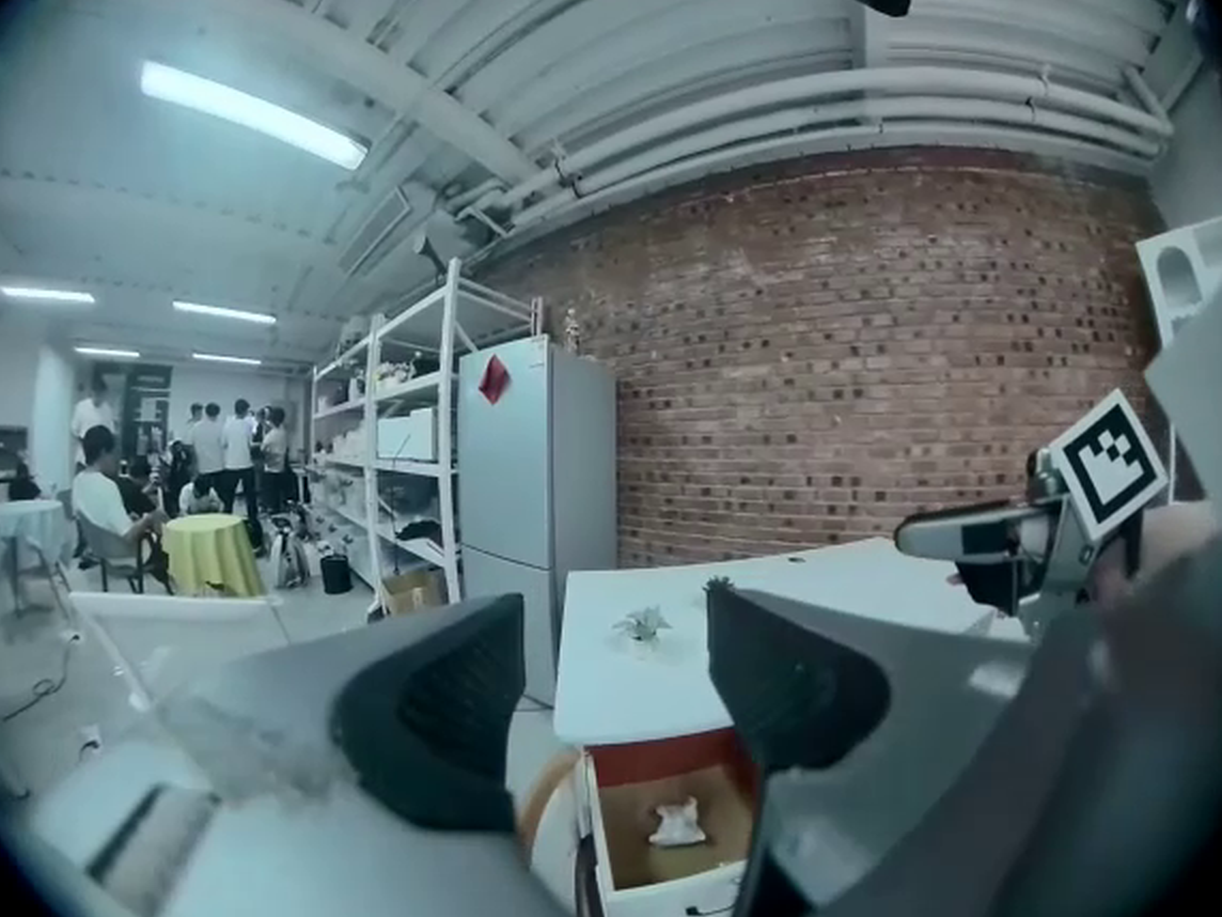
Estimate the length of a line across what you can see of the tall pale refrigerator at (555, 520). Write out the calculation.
Actual size ≈ 67.8 cm
Opposite edges: (459, 522), (615, 519)
Apparent size = sqrt((615 - 459)^2 + (522 - 519)^2) = 156 px
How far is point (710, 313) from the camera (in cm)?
134.4
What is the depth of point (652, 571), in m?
0.90
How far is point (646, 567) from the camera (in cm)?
148.2
